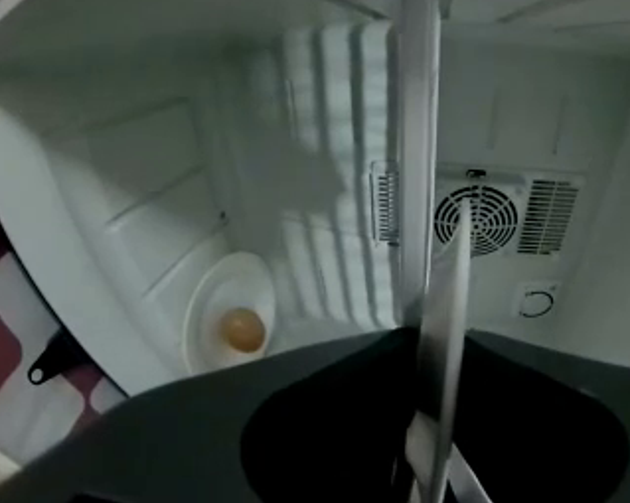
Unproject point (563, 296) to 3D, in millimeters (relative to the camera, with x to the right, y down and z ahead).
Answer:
(274, 67, 264)

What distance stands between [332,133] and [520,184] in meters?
0.175

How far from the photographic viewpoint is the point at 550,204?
0.690ft

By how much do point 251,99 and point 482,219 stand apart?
0.239 meters

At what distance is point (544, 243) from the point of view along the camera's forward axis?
0.776 feet

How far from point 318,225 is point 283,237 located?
4.9 centimetres

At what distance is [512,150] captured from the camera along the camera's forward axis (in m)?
0.197

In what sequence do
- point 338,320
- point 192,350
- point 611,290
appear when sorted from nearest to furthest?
1. point 611,290
2. point 192,350
3. point 338,320

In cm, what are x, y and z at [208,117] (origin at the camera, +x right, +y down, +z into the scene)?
(-10.3, -11.7, 26.7)

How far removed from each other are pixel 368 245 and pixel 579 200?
22.0 cm

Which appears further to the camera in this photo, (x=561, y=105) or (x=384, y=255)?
(x=384, y=255)

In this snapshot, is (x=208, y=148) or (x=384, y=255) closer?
(x=208, y=148)

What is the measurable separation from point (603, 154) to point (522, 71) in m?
0.109

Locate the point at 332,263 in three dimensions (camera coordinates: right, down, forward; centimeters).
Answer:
(2.0, 1.4, 35.0)

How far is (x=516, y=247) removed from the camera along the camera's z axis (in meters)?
0.251

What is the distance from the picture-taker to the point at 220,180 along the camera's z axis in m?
0.298

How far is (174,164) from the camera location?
24.8 centimetres

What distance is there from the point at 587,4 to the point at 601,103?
16.9cm

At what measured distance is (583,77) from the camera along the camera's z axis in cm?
13.6

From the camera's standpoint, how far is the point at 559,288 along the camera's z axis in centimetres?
26.1

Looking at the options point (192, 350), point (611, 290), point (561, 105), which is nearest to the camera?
point (561, 105)

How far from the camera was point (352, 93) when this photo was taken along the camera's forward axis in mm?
224

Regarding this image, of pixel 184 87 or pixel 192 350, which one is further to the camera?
pixel 192 350
